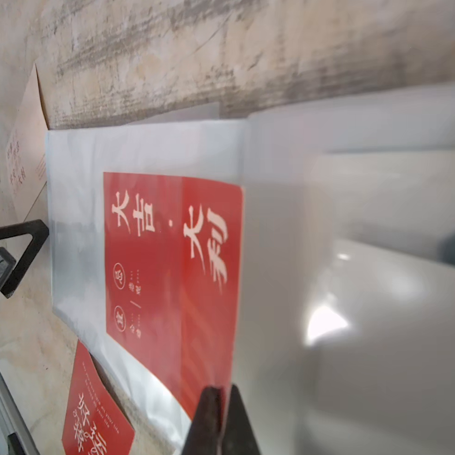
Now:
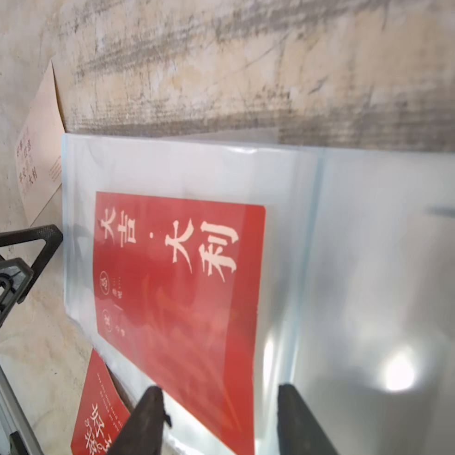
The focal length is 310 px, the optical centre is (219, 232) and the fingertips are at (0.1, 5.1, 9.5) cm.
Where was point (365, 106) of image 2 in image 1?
[294, 76]
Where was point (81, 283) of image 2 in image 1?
[65, 275]
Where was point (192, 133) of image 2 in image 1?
[152, 117]
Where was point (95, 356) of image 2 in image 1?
[80, 346]
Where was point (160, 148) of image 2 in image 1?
[125, 135]
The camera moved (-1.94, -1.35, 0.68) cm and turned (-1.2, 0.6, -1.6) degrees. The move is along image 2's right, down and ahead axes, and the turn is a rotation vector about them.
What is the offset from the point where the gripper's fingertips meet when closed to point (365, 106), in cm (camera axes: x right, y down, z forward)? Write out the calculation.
In image 1: (294, 76)
Lens distortion: small
Without the rotation = (294, 76) rotated by (1.2, -0.6, 1.6) degrees = (296, 70)
Parallax in x = 296 − 365 = -69 px
Pixels from centre = 296 − 219 = 77 px
Depth = (focal length × move right − pixels from centre × move ahead) / parallax = (310 × (-1.94) − 77 × 0.68) / (-69) = (-601.4 − 52.36) / (-69) = -653.76 / (-69) = 9.5 cm
Right of the camera ≈ 4.5 cm
Down from the camera ≈ -3.6 cm
Offset = (right, down, depth) − fingertips = (4.5, -3.6, 9.5) − (0.1, 5.1, 9.5) = (4.4, -8.7, 0.0) cm
Between the fingers? no
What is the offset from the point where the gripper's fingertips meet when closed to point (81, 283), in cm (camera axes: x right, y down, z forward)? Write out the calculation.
In image 1: (65, 275)
Lens distortion: small
Without the rotation = (65, 275) rotated by (1.2, -0.6, 1.6) degrees = (60, 264)
Parallax in x = 60 − 81 = -21 px
Pixels from centre = 60 − 219 = -159 px
Depth = (focal length × move right − pixels from centre × move ahead) / parallax = (310 × (-1.94) − (-159) × 0.68) / (-21) = (-601.4 − (-108.12)) / (-21) = -493.28 / (-21) = 23.5 cm
Right of the camera ≈ -10.4 cm
Down from the camera ≈ 3.6 cm
Offset = (right, down, depth) − fingertips = (-10.4, 3.6, 23.5) − (0.1, 5.1, 9.5) = (-10.5, -1.5, 14.0) cm
Between the fingers? no
